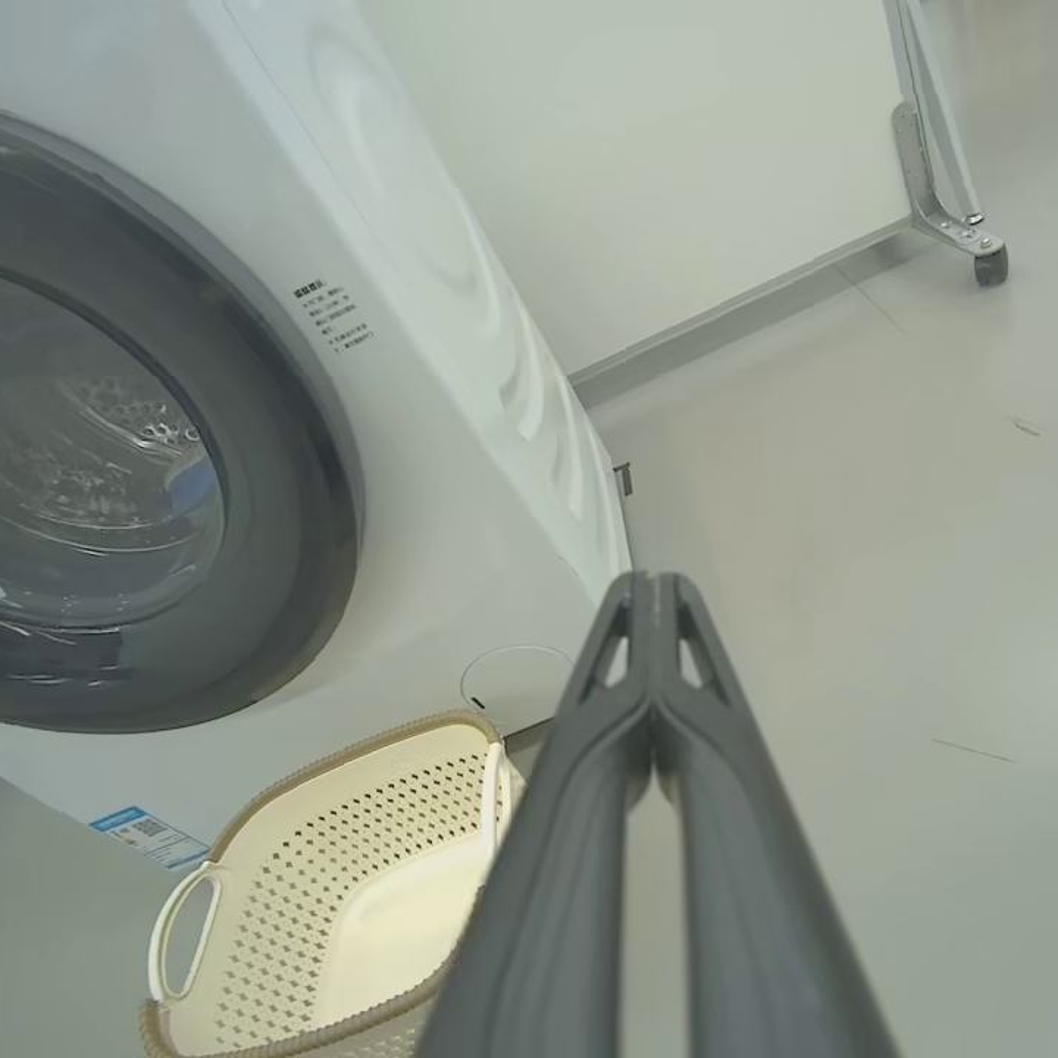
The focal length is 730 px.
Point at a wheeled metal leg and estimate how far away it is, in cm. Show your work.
Pixel: (936, 222)
Endpoints: (893, 134), (991, 286)
Size in the image = √((991 − 893)² + (286 − 134)²) = 181 px
True size ≈ 25.5 cm
Depth = focal length × true size ÷ size in the image = 730 × 25.5 ÷ 181 = 102.8 cm
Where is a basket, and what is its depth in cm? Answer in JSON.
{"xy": [348, 861], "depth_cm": 67.4}
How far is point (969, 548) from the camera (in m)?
0.69
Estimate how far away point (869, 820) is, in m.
0.54
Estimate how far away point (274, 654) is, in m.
0.55
